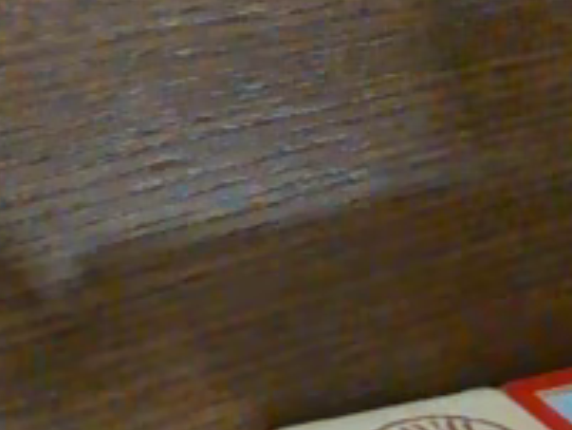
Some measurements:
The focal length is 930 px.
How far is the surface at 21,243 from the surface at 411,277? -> 4.4 centimeters
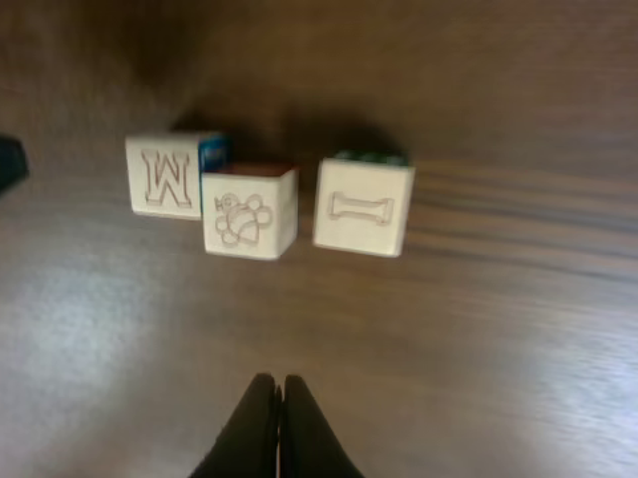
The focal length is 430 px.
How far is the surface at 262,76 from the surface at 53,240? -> 14.1 centimeters
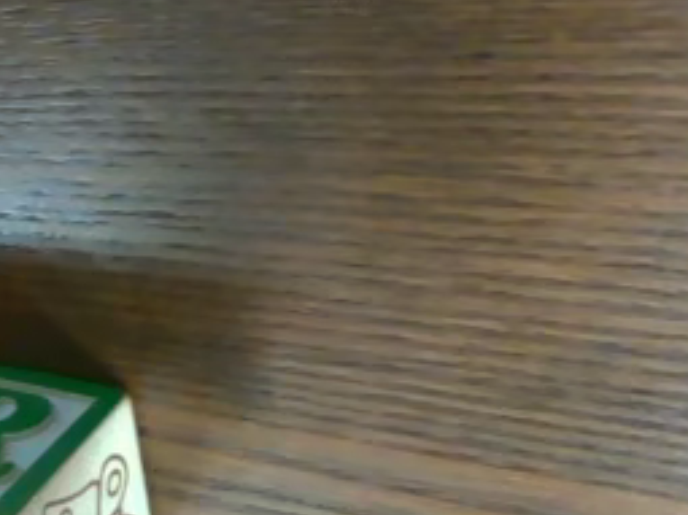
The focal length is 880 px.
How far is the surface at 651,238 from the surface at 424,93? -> 2.7 centimeters
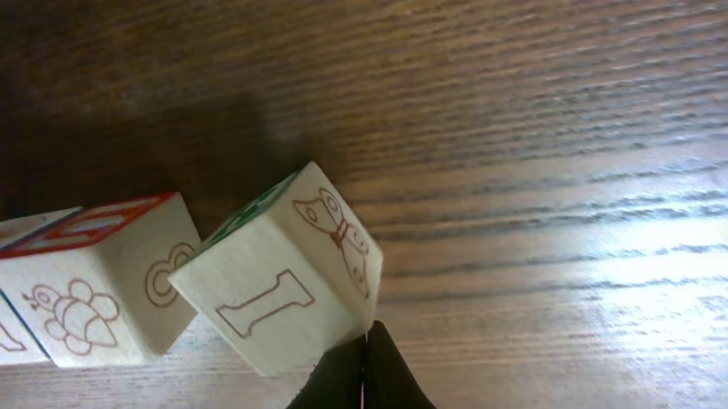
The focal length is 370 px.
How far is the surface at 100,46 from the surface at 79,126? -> 2.3 centimeters
